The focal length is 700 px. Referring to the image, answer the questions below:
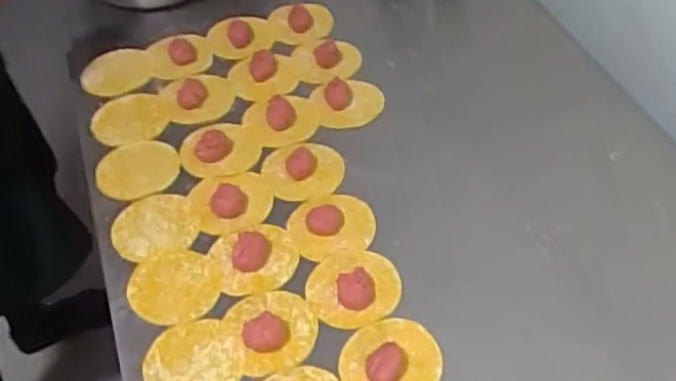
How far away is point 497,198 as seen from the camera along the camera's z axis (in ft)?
2.321

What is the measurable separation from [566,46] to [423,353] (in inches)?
20.60

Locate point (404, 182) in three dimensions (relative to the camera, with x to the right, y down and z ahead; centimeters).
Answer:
(7.0, -0.8, 74.3)

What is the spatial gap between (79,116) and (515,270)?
0.542m

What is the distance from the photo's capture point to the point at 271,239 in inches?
27.32

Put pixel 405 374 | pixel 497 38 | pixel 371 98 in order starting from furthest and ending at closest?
pixel 497 38 > pixel 371 98 > pixel 405 374

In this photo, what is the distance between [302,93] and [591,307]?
396 millimetres

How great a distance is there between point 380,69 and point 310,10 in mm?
129

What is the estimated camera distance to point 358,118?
0.803 meters

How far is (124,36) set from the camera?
3.224 ft

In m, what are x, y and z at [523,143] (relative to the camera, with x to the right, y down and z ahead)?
(0.199, -0.050, 0.747)

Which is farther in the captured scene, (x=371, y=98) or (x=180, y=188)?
(x=371, y=98)

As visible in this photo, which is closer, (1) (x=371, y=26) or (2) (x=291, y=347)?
(2) (x=291, y=347)

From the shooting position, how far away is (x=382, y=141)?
0.775 metres

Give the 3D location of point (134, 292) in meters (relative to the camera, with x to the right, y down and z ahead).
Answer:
(-0.191, 0.096, 0.653)

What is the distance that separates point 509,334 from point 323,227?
0.206 m

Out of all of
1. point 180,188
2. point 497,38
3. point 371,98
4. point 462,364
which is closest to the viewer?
point 462,364

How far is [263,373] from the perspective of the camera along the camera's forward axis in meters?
0.595

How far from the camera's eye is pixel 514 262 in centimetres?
67.4

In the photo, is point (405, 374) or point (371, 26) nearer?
point (405, 374)

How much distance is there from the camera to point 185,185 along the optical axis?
0.733 meters

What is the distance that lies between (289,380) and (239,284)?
0.109m

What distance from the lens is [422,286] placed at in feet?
2.253
